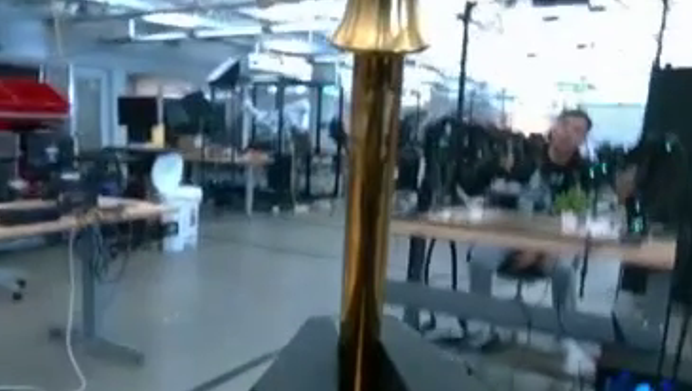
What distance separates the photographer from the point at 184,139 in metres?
5.757

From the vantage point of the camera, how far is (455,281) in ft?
10.840

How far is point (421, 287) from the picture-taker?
8.910 ft

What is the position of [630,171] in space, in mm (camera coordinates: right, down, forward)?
(1138, -90, 2583)

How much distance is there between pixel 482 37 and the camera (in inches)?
133.95

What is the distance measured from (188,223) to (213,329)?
186.8 cm

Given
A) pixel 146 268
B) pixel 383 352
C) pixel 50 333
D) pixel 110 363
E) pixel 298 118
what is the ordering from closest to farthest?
pixel 383 352
pixel 110 363
pixel 50 333
pixel 146 268
pixel 298 118

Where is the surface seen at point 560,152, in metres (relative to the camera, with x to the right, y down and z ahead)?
(1.100, -0.215, 3.299)

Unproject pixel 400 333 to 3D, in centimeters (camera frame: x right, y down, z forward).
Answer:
(0.8, 2.2, 9.5)

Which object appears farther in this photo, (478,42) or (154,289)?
(154,289)

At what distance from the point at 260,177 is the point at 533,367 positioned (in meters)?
4.099

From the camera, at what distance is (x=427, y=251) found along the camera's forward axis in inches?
127.63

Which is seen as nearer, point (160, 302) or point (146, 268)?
point (160, 302)

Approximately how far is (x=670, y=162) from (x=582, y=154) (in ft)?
2.685

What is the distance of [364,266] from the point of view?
0.304ft

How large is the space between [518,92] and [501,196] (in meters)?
0.669

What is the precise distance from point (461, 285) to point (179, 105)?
353.3cm

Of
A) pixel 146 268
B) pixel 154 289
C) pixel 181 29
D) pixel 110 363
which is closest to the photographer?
pixel 110 363

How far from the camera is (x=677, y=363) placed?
213.3cm

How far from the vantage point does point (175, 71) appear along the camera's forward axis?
5.566 metres

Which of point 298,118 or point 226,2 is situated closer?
point 226,2

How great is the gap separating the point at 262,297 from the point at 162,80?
2.513 metres

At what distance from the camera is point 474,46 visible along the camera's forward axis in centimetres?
340.2
